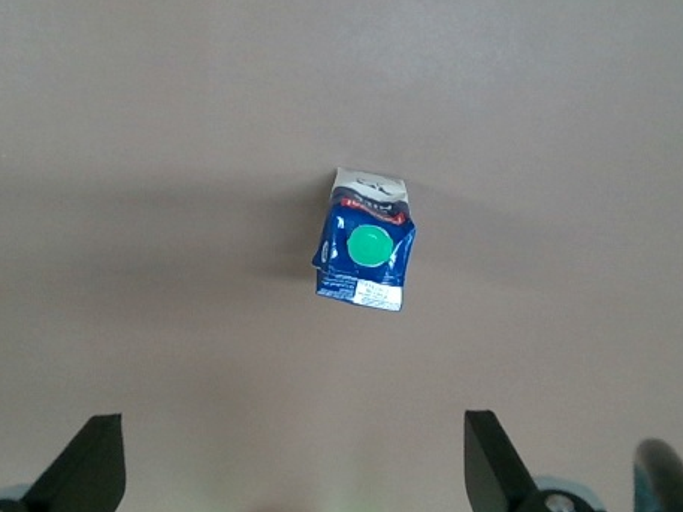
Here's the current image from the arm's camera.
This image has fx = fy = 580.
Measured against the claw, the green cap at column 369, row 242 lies right.
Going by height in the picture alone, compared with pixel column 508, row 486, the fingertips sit higher.
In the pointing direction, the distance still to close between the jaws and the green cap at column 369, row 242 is 28.6 cm.
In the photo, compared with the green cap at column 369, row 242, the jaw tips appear lower.
